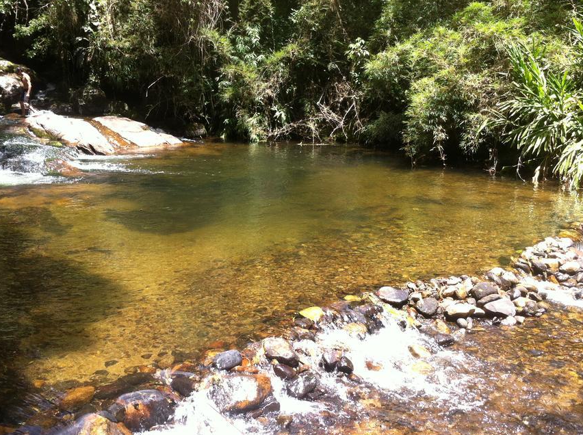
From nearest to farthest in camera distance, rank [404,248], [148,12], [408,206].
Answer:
[404,248], [408,206], [148,12]

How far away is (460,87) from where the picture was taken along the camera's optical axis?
10.6m

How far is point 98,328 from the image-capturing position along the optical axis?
3893mm

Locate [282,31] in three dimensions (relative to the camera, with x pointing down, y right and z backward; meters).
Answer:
(-6.89, -0.35, -17.32)

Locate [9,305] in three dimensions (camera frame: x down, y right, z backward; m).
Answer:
(0.80, -2.58, -4.14)

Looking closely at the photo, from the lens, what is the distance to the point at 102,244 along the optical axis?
5.89m

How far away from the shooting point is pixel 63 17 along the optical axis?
15.9m

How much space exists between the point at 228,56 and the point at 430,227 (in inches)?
461

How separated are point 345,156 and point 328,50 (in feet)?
14.8

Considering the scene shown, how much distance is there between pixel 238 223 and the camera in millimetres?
7091

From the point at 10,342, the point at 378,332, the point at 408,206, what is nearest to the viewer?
the point at 10,342

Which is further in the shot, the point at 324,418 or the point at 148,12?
the point at 148,12

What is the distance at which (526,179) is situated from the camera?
420 inches

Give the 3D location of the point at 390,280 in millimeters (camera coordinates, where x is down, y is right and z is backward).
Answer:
(692, 1075, -5136)

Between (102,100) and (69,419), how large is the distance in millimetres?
16281

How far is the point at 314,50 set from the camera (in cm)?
1582

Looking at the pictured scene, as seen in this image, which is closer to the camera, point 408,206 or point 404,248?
point 404,248

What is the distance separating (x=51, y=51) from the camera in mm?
17276

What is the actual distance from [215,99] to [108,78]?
4079mm

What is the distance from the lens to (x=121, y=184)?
938cm

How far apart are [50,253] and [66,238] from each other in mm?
600

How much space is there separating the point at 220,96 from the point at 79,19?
5.63 m

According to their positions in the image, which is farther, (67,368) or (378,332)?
(378,332)
